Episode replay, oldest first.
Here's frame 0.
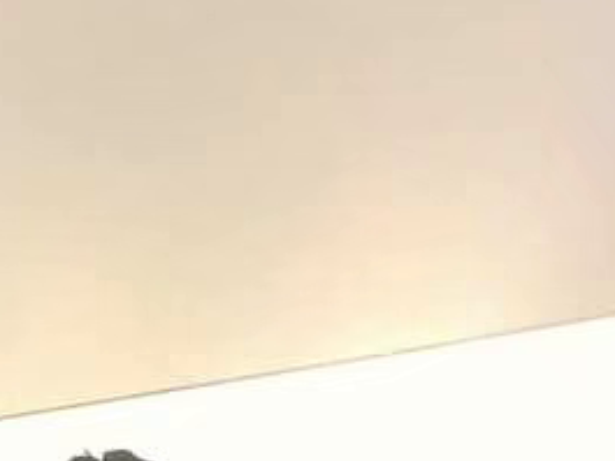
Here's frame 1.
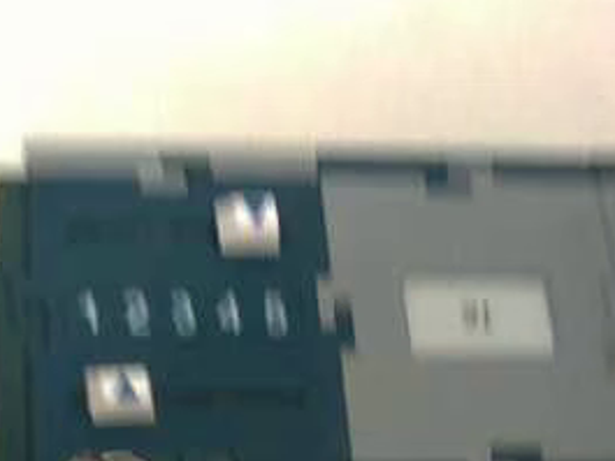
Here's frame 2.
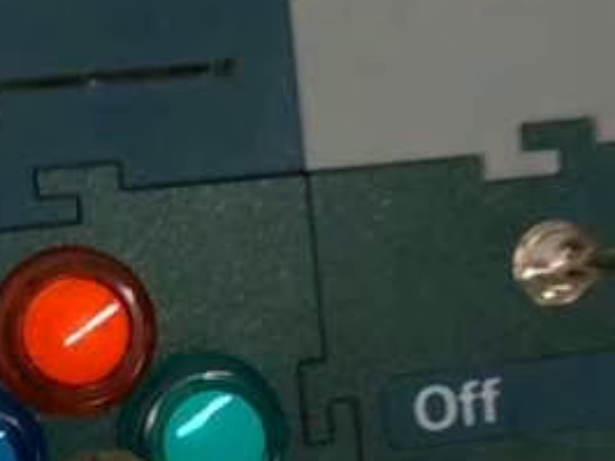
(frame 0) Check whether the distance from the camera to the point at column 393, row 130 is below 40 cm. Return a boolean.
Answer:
false
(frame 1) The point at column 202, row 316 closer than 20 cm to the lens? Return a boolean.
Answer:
false
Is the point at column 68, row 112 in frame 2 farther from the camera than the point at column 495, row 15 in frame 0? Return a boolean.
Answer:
false
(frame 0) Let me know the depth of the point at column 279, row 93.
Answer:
about 61.7 cm
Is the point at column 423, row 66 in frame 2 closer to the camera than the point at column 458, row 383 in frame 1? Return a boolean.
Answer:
true
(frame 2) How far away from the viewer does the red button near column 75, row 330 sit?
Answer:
about 18.5 cm
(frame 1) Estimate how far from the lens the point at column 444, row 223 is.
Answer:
about 37.1 cm
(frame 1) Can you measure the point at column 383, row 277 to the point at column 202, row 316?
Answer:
about 6.5 cm
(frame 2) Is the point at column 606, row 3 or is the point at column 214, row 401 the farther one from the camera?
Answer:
the point at column 606, row 3
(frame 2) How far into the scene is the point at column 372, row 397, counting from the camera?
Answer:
about 21.4 cm
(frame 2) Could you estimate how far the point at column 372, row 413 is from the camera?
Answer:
about 21.3 cm
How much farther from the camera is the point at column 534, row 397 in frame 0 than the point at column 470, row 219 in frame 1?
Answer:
42.1 cm
